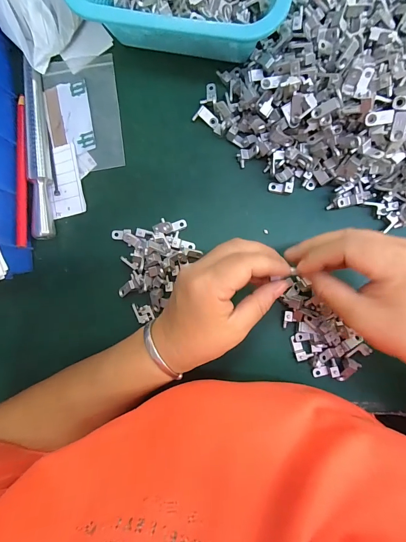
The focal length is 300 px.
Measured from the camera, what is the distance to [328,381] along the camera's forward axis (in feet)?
0.958

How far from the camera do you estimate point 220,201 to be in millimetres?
307

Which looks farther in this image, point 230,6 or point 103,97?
point 103,97

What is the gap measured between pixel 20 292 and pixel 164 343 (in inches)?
7.81

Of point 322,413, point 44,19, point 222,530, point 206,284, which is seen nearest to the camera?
point 222,530

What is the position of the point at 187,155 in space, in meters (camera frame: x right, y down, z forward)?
(-0.016, -0.120, 0.307)

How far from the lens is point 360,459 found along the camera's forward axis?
0.631ft

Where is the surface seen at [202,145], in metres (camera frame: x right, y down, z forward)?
(-0.001, -0.130, 0.306)

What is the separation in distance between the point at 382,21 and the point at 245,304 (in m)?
0.291

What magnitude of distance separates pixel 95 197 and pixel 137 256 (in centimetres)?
8.4

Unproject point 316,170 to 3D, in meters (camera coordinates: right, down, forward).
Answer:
(0.110, -0.097, 0.286)

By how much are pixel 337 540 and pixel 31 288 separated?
0.330 m

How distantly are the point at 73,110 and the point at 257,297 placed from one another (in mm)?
278

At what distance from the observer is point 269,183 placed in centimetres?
30.2

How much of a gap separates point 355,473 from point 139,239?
0.256 metres

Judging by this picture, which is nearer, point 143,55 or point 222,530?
point 222,530

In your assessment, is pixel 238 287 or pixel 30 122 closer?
pixel 238 287

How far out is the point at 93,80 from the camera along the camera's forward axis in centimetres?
31.6

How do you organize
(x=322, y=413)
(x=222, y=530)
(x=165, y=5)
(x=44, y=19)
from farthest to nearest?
1. (x=44, y=19)
2. (x=165, y=5)
3. (x=322, y=413)
4. (x=222, y=530)

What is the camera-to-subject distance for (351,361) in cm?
28.5

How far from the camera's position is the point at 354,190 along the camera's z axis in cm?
28.8

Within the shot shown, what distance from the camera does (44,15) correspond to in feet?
0.927

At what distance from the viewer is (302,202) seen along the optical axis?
0.978 ft
